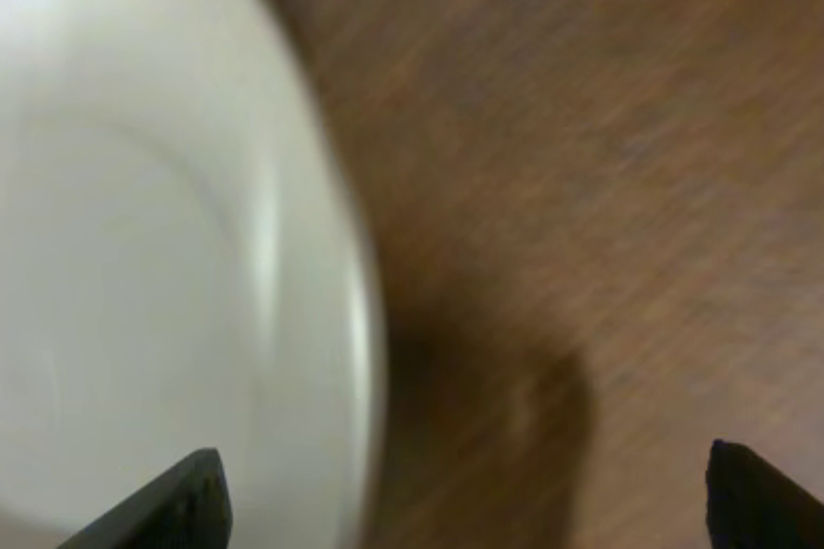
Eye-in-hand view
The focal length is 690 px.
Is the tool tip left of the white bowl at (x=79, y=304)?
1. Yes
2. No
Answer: 2
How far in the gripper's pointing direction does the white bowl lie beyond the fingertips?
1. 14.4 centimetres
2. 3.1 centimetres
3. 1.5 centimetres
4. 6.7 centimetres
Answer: 4
